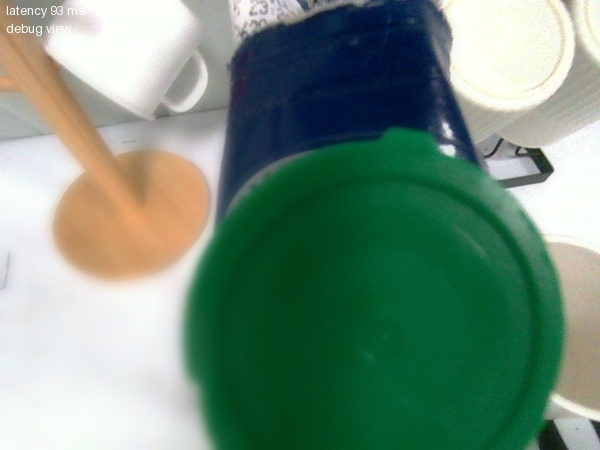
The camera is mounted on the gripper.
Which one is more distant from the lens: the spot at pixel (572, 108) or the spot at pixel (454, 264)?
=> the spot at pixel (572, 108)
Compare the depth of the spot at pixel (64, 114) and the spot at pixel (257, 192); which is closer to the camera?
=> the spot at pixel (257, 192)
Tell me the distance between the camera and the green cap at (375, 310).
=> 2.5 inches
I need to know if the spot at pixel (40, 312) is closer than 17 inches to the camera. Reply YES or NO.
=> YES
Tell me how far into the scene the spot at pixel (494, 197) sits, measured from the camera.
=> 2.4 inches
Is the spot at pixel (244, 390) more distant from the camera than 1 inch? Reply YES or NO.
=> YES
